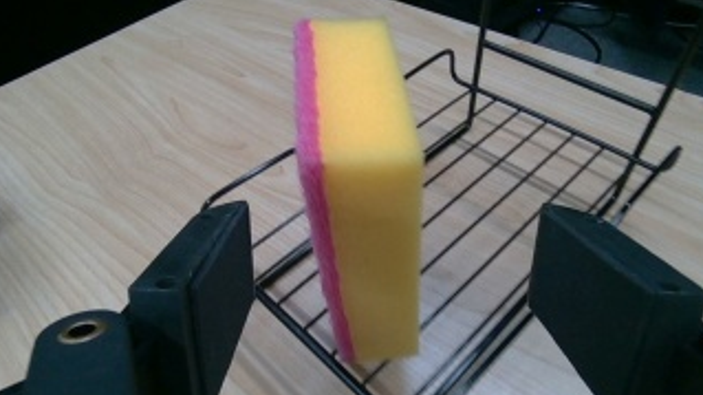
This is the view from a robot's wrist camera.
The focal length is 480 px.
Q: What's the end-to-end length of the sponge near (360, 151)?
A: 12.0cm end to end.
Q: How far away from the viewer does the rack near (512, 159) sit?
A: About 31.1cm.
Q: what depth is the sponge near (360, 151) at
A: Maybe 11.0cm.
